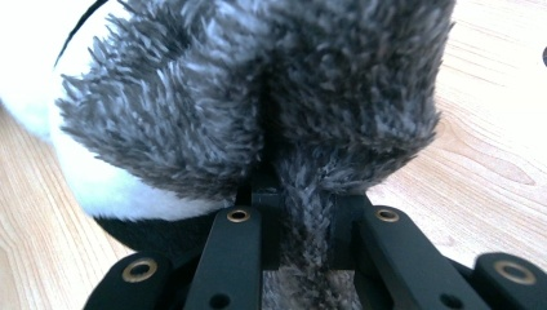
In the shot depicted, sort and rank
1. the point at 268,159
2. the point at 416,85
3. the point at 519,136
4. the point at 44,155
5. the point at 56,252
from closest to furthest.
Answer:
the point at 416,85 → the point at 268,159 → the point at 519,136 → the point at 56,252 → the point at 44,155

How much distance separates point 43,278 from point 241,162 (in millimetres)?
203

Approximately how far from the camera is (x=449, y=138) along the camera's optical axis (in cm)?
17.9

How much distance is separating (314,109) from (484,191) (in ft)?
0.48

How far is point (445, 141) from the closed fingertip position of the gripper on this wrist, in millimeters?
122

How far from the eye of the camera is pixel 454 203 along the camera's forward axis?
15.9 centimetres

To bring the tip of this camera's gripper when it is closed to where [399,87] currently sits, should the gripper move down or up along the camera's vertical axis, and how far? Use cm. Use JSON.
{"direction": "up", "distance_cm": 2.1}

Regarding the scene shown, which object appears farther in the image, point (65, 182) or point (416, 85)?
point (65, 182)

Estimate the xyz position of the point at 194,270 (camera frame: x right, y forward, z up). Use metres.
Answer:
(-0.019, 0.066, -0.027)

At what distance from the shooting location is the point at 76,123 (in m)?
0.07

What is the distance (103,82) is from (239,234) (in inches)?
2.09

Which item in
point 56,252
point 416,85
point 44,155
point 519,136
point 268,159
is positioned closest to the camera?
point 416,85

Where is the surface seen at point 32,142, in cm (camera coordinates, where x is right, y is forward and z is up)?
(-22.6, 26.3, 1.1)

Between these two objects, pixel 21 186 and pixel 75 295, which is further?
pixel 21 186

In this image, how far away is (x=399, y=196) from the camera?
167 mm

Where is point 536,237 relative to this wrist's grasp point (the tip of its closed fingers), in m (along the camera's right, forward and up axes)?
(0.126, 0.031, -0.036)

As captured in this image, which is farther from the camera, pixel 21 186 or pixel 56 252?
pixel 21 186

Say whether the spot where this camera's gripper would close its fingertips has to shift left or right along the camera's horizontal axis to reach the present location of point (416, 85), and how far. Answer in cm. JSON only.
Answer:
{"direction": "right", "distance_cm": 2.2}

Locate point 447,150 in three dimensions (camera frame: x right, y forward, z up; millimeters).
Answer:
(110, 175, 3)

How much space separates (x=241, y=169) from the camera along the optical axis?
80mm

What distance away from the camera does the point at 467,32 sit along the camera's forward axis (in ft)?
0.72

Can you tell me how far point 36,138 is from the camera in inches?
10.43

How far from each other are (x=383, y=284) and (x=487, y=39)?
9.22 inches

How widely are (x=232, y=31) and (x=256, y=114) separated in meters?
0.02

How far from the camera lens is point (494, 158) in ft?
0.55

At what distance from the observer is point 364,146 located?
6.9 centimetres

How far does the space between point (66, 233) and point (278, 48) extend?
0.22 meters
